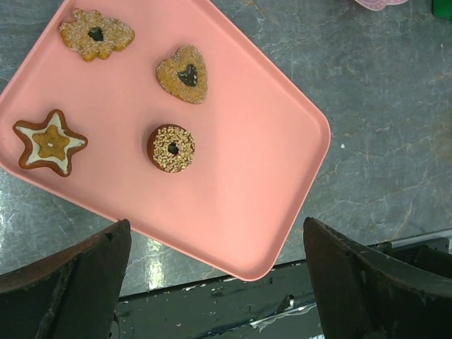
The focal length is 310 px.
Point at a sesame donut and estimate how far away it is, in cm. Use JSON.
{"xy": [171, 144], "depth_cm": 28.1}
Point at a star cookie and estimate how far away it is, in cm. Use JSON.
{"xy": [51, 144], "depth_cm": 23.0}
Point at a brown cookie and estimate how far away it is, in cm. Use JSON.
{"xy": [181, 74], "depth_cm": 28.0}
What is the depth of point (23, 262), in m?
0.247
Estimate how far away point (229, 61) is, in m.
0.315
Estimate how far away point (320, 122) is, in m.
0.380
